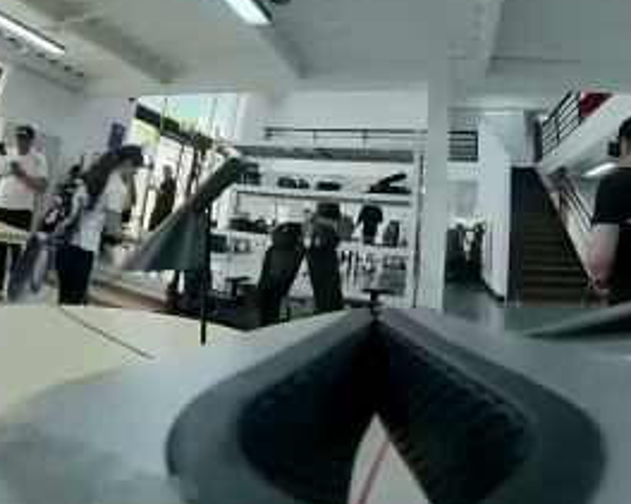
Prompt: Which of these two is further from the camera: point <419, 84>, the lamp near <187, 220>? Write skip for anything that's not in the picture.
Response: Point <419, 84>

